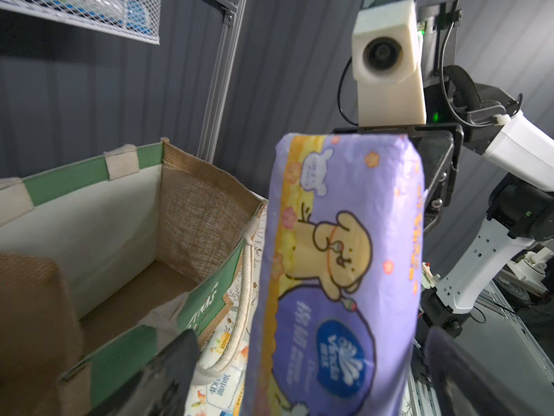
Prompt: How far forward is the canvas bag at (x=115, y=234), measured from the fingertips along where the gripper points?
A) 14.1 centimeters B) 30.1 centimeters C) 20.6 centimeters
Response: C) 20.6 centimeters

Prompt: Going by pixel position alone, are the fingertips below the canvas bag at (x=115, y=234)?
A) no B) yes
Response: B) yes

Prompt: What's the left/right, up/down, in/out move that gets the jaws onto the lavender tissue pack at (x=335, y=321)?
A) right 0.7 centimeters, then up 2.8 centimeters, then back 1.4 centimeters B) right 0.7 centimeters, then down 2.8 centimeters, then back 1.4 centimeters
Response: A) right 0.7 centimeters, then up 2.8 centimeters, then back 1.4 centimeters

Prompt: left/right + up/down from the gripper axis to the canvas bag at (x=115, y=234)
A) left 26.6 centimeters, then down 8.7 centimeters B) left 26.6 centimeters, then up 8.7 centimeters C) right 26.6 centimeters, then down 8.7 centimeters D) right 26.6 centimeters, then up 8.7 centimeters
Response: A) left 26.6 centimeters, then down 8.7 centimeters

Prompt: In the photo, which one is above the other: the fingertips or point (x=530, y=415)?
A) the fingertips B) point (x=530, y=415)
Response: A) the fingertips

